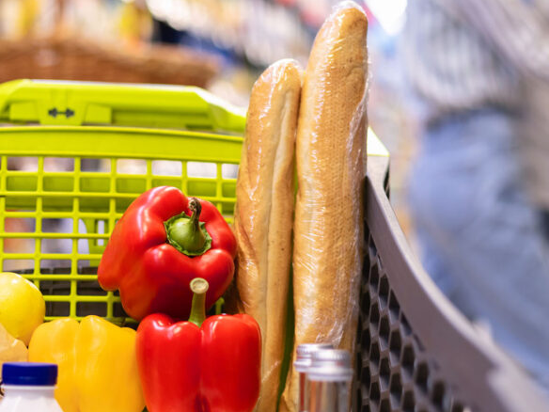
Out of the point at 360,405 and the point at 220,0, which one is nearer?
the point at 360,405

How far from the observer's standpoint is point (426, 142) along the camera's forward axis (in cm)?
221

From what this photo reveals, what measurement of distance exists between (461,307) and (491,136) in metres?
0.62

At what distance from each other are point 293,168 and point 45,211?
0.36m

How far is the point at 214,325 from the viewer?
99cm

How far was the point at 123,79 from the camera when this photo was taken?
8.43 feet

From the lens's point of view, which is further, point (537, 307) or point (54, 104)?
point (537, 307)

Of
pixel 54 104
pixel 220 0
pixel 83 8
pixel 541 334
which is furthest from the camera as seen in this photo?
pixel 220 0

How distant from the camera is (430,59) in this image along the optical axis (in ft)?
6.96

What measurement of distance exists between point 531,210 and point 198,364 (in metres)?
1.31

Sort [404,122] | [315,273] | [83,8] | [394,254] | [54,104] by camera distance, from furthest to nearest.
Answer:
[404,122] → [83,8] → [54,104] → [315,273] → [394,254]

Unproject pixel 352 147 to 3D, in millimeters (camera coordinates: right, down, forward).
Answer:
(100, -75, 1096)

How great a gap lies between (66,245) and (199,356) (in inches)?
75.8

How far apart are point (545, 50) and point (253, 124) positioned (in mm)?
1166

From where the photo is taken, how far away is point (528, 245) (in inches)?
79.4

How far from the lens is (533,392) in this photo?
0.59m

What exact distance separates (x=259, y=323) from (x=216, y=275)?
8cm

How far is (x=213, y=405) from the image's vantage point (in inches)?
39.1

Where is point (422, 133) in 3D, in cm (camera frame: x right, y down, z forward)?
(39, -19, 227)

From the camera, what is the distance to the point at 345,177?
1078mm

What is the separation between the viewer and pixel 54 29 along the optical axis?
266cm

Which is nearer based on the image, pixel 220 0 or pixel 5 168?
pixel 5 168

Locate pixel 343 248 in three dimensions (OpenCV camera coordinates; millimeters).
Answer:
(84, 52, 1055)
